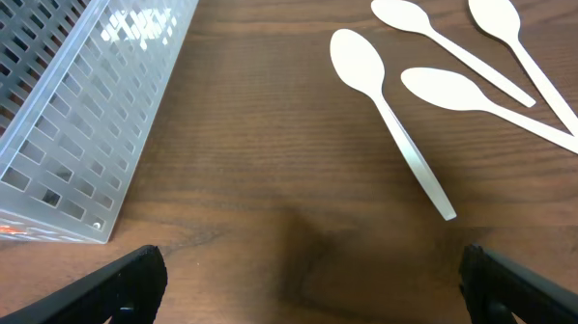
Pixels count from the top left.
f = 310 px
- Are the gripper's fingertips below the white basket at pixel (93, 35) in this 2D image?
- Yes.
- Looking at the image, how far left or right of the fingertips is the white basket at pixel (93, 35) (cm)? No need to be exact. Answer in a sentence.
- Centering the tool tip on the white basket calls for a sideways translation of 12 centimeters left.
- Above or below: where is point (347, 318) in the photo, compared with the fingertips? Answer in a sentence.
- Point (347, 318) appears below the fingertips in the photo.
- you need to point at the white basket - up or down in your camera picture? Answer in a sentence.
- In image space, the end effector points at the white basket after moving up.
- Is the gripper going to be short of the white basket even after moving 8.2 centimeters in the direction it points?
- yes
